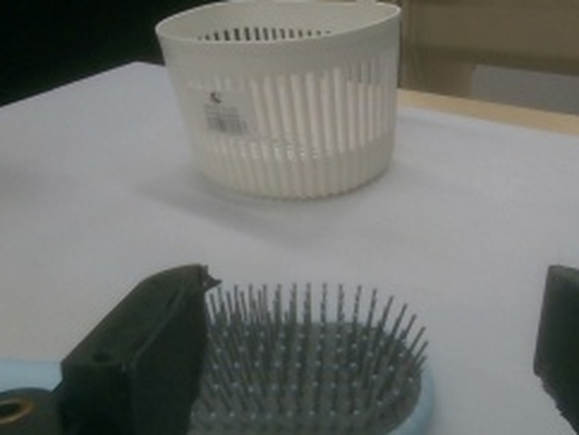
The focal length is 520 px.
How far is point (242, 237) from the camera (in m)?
0.313
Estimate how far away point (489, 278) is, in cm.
26.4
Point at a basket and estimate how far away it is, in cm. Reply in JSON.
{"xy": [283, 65], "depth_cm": 28.4}
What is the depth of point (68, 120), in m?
0.515
